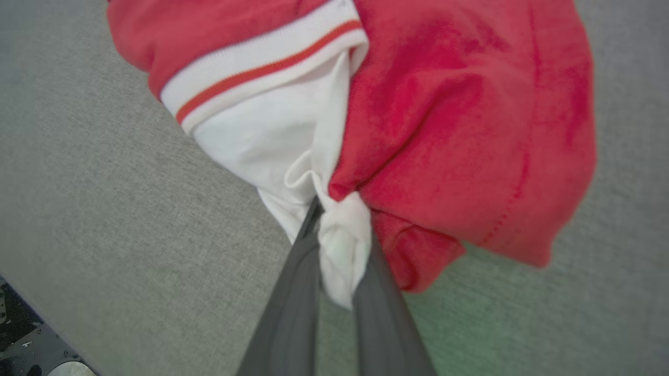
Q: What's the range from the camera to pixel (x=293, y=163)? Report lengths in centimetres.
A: 9.9 centimetres.
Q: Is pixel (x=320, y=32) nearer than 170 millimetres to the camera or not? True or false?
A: True.
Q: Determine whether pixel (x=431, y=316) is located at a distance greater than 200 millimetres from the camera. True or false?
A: False.
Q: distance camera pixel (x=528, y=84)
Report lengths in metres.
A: 0.096 metres.
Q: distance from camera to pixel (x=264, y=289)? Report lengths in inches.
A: 4.2 inches.
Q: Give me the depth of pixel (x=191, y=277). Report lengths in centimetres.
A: 11.4 centimetres.
